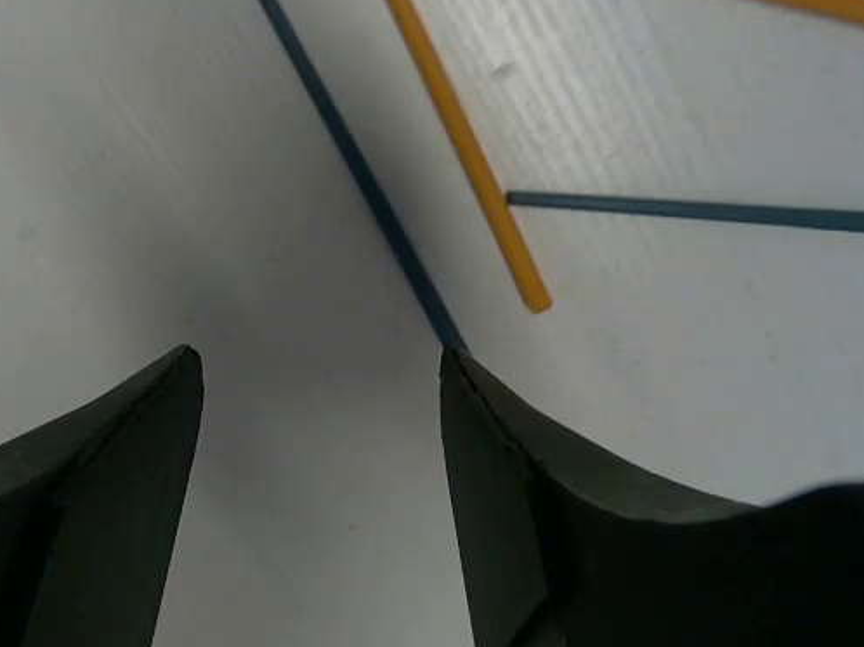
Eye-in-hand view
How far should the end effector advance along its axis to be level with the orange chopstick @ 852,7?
About 86 mm along the axis.
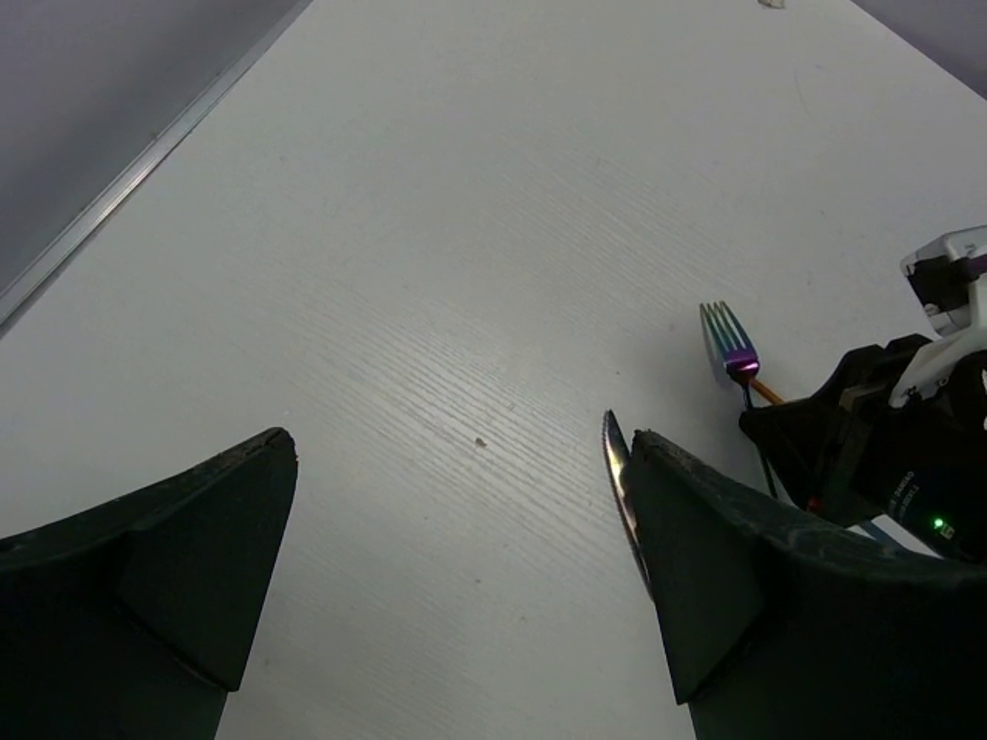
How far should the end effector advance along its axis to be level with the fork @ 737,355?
About 183 mm along the axis.
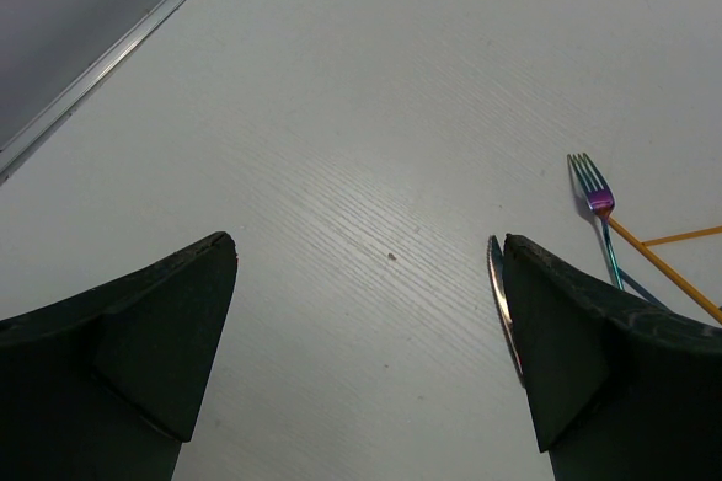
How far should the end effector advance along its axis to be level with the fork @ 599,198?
About 169 mm along the axis.
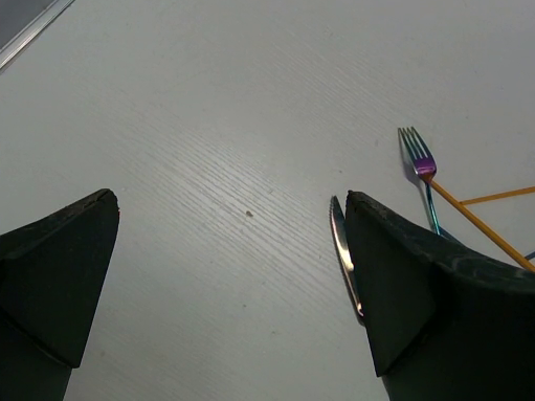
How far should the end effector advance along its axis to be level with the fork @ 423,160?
About 174 mm along the axis.
